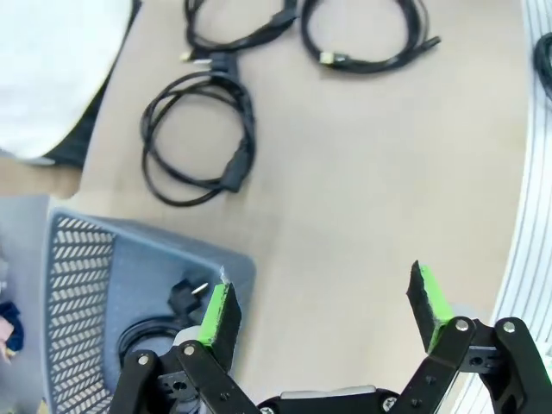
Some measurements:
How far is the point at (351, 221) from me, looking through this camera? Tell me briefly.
Somewhere near 13.5 inches.
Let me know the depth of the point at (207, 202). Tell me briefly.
14.7 inches.
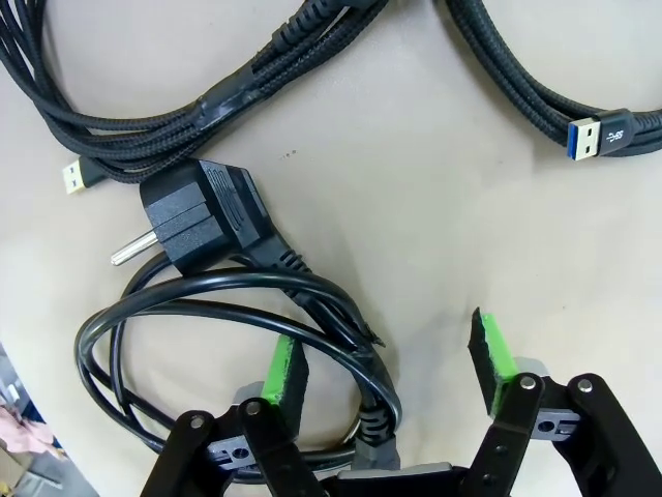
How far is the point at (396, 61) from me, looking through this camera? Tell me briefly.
Somewhere near 4.5 inches.
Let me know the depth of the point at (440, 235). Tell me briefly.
5.5 inches.
